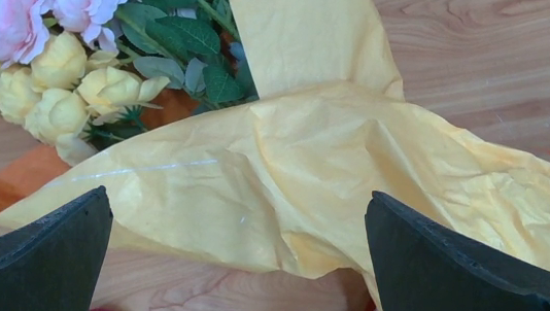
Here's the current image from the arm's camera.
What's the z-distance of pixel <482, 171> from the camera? 25.0 cm.
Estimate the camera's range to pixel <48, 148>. 32.4 cm.
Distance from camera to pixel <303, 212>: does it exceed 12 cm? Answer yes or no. Yes.
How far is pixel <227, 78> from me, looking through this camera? 30.7 cm.
